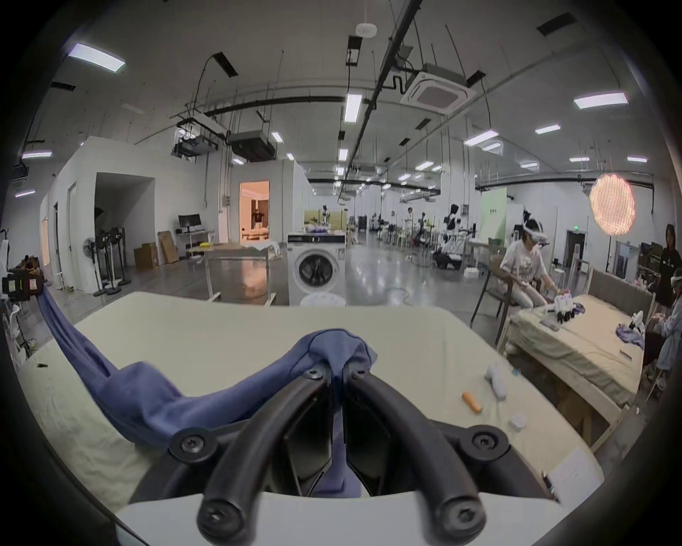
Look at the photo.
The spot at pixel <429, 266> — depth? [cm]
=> 462.5 cm
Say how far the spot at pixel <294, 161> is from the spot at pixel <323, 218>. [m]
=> 2.298 m
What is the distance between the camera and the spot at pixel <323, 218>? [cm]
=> 722.9 cm
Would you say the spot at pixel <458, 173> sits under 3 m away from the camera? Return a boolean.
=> false
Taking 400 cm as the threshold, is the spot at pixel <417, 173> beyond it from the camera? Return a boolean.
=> true
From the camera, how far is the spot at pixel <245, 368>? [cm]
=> 50.6 cm
